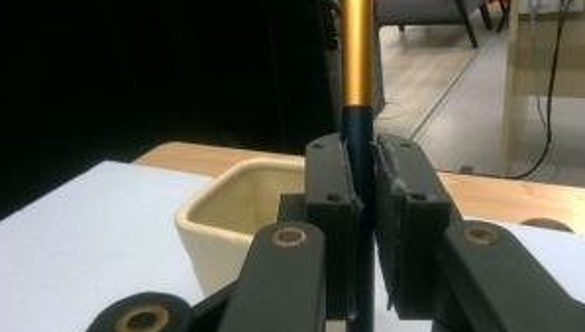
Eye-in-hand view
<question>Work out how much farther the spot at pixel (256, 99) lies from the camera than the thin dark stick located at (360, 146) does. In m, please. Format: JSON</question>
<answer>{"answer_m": 1.46}</answer>
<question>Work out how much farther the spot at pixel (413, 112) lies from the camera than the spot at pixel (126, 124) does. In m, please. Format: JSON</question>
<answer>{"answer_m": 1.14}</answer>
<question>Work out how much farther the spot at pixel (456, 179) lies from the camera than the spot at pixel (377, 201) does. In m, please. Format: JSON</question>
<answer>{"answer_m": 0.34}</answer>
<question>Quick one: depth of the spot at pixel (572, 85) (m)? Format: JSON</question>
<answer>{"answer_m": 1.30}</answer>
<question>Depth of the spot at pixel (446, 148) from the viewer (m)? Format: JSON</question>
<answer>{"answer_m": 1.91}</answer>
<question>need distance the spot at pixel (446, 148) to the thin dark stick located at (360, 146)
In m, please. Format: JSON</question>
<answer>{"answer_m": 1.93}</answer>
